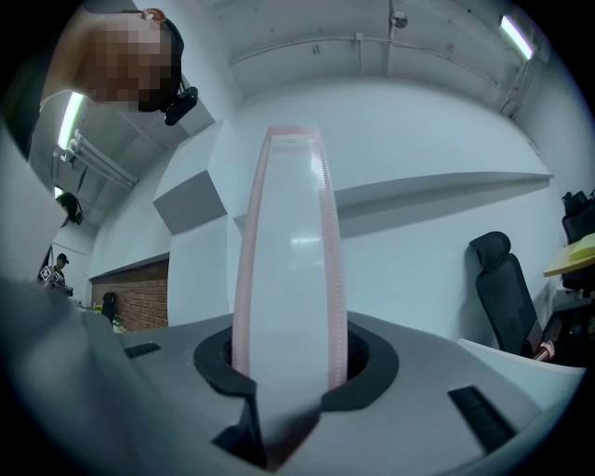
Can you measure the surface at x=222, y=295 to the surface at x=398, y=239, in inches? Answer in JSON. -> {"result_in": 30.3}
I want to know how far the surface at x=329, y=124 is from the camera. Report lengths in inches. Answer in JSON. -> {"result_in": 26.2}
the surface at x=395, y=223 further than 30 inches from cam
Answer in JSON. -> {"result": false}
